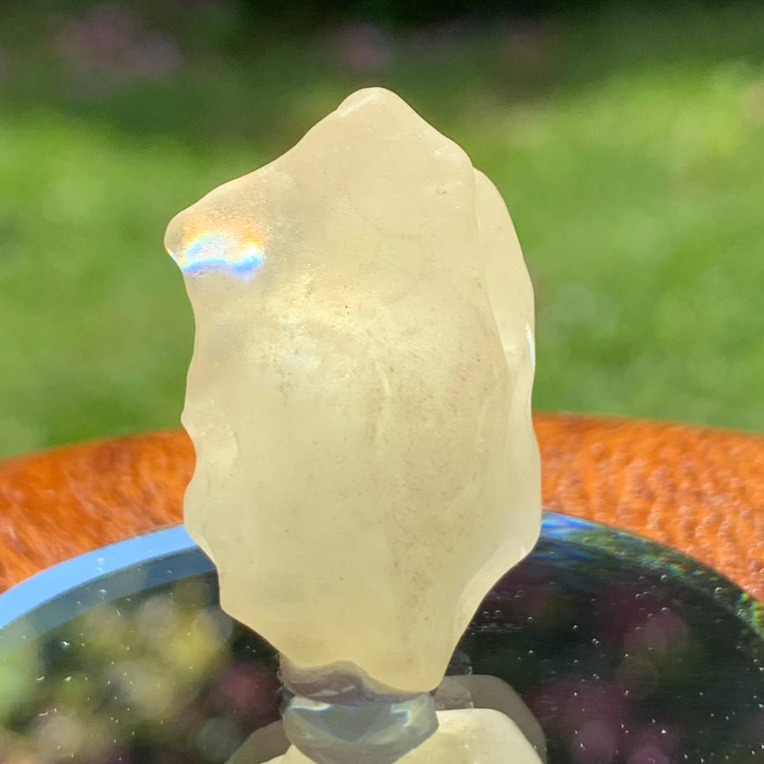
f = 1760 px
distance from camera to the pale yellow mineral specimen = 9.0 cm.
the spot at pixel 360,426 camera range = 9.0 cm.
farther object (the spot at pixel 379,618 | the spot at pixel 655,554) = The spot at pixel 655,554.
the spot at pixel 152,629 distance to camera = 11.6 cm.
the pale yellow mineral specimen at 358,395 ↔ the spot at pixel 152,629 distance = 3.4 cm.
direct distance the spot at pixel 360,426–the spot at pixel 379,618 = 1.1 cm.
